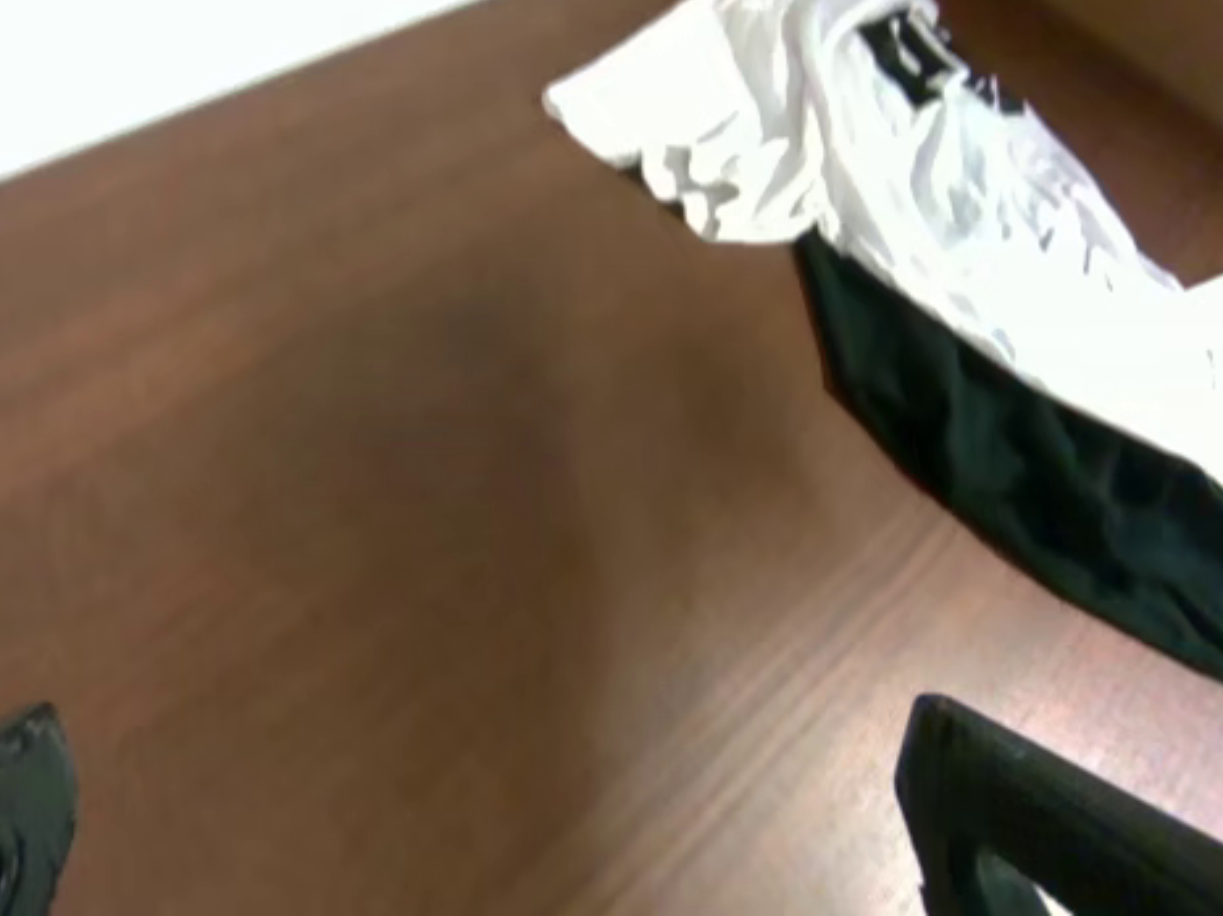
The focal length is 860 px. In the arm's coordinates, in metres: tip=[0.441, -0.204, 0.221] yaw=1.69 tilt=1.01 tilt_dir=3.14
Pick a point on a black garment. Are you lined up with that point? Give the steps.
Black garment: pixel (1105, 517)
Where the gripper would land if it went straight down: (356, 883)
Offset right in the picture ~ 0.348 m
Offset up in the picture ~ 0.165 m
Picture right, in the arm's axes = (cos(yaw), sin(yaw)) = (cos(1.69), sin(1.69)) = (-0.119, 0.993)
Picture up, in the arm's axes = (-sin(yaw), cos(yaw)) = (-0.993, -0.119)
Move = offset right * picture right + offset up * picture up = 0.348 * (-0.119, 0.993) + 0.165 * (-0.993, -0.119) = (-0.205, 0.326) m
Goal = tip + move = (0.441, -0.204) + (-0.205, 0.326) = (0.236, 0.122) m
Length of the move = sqrt((-0.205)**2 + 0.326**2) = 0.385 m
Lined up (within 0.02 m)? 0.385 >= 0.02, so no
